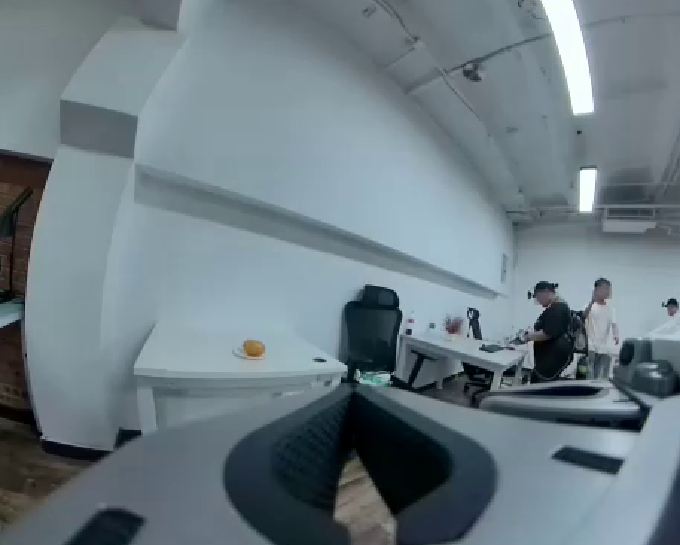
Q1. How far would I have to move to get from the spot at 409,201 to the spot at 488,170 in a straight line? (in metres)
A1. 2.004 m

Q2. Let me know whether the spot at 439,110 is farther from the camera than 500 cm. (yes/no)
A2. no

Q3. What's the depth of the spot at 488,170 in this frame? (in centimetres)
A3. 273.3 cm

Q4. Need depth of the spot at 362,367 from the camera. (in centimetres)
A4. 126.9 cm

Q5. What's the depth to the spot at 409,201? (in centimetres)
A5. 184.4 cm

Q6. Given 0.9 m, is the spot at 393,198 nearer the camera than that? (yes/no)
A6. no

